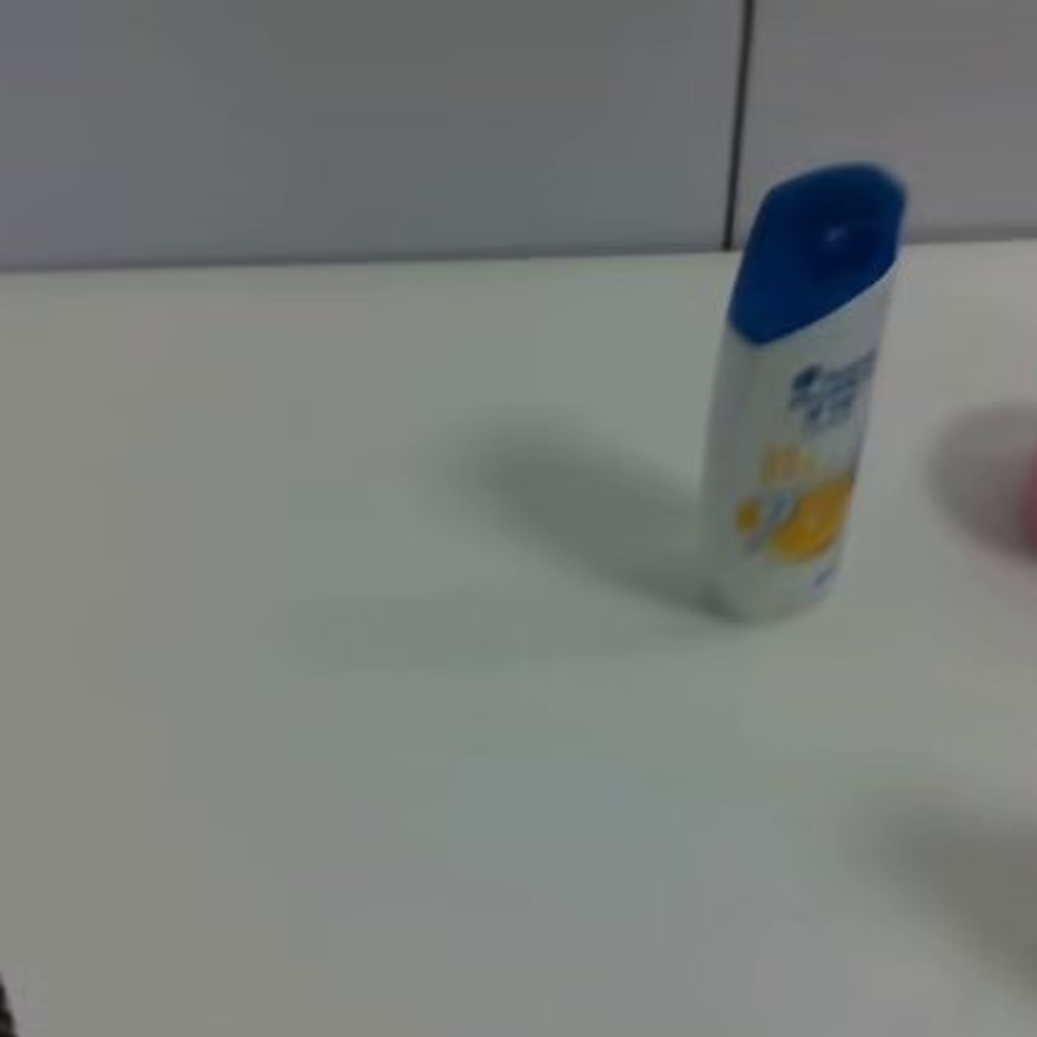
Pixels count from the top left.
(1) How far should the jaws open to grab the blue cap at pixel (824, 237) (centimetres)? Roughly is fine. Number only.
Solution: 5
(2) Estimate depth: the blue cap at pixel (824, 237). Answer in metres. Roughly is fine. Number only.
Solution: 0.43
